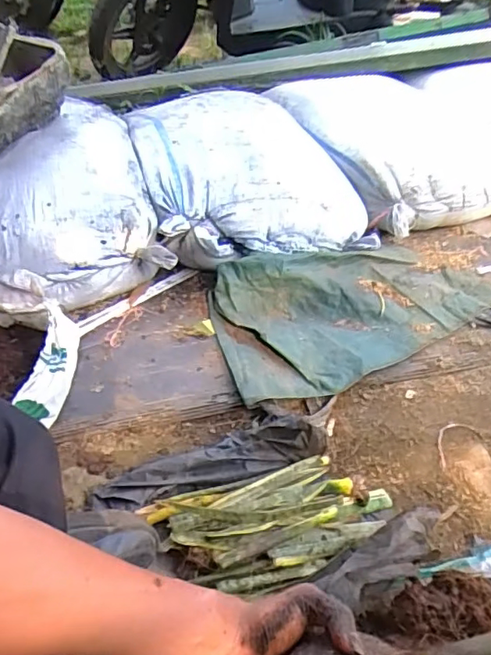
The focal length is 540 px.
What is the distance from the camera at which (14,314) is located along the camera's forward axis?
0.922 metres

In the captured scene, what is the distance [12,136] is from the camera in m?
1.060

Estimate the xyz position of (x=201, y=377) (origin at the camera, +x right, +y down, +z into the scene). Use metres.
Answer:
(-0.067, 0.077, 0.833)

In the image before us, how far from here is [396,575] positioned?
0.536 metres

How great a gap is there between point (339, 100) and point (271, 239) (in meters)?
0.635

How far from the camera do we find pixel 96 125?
115.7 cm

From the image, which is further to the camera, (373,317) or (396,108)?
(396,108)

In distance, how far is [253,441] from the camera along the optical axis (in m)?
0.705

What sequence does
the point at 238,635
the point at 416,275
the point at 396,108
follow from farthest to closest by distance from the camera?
the point at 396,108
the point at 416,275
the point at 238,635

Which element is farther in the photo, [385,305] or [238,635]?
[385,305]

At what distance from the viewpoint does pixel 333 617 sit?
0.369m

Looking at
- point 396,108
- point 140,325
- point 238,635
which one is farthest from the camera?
point 396,108

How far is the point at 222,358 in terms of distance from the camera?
0.857 m

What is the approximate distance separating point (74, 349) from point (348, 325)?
17.90 inches

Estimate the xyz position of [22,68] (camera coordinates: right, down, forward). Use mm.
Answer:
(-470, -545, 1149)

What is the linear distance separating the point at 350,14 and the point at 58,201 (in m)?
1.392

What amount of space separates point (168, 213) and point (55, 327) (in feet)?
1.078

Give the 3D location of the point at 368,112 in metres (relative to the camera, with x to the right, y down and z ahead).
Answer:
(0.313, -0.549, 1.397)

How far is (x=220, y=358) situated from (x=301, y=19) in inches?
63.28

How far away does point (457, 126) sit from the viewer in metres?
1.328

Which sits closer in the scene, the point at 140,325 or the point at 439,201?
the point at 140,325

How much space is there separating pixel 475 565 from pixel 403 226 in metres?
0.724

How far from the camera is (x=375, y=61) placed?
150.3 cm
